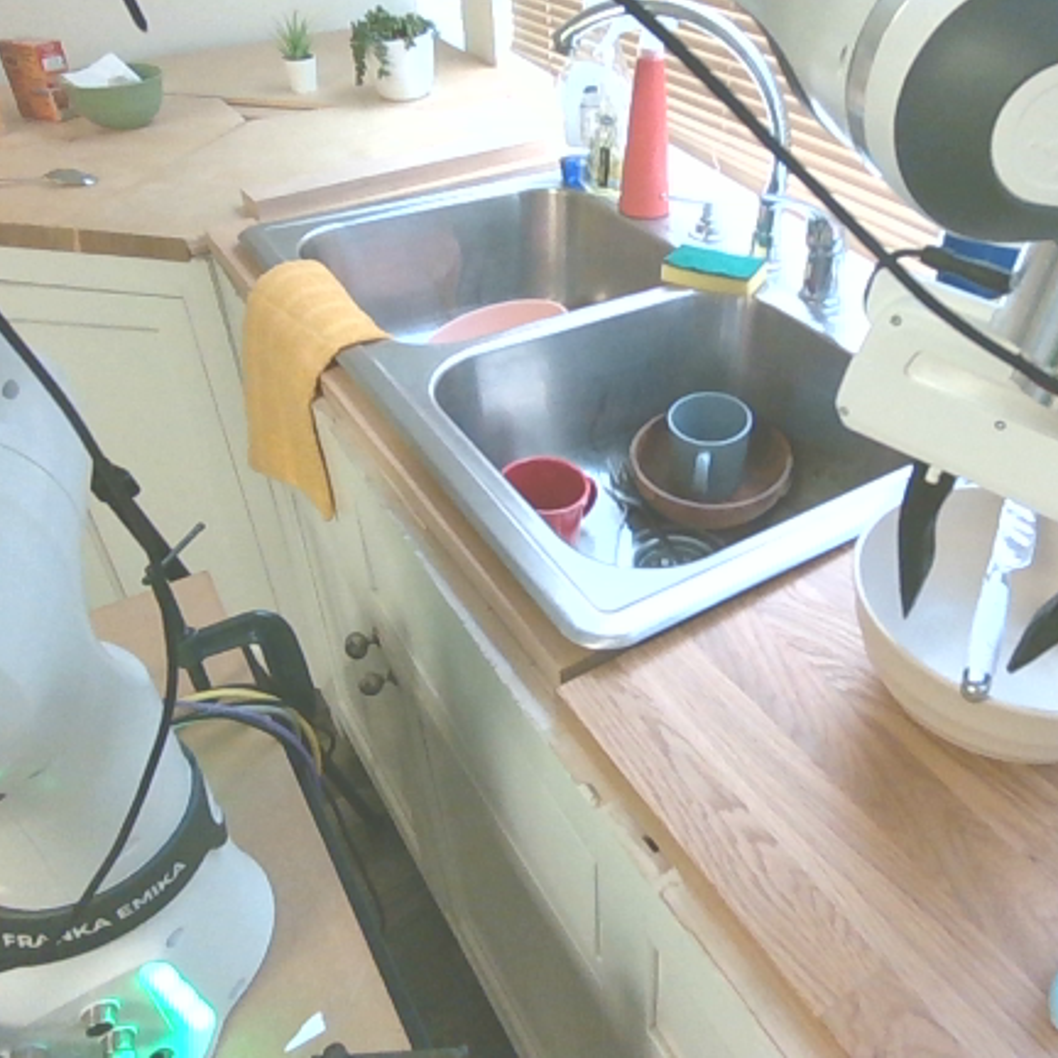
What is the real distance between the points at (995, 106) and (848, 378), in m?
0.19
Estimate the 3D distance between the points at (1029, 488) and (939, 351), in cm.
7.5
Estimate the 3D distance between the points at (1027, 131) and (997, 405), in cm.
16.0
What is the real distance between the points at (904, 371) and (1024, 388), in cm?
5.3
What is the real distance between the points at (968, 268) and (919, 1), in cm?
14.5
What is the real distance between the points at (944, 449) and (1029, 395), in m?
0.05
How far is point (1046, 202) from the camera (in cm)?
30.9
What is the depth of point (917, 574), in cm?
50.2
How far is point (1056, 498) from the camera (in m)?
0.43
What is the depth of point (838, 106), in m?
0.36
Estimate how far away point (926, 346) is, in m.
0.44
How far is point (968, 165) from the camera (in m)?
0.30
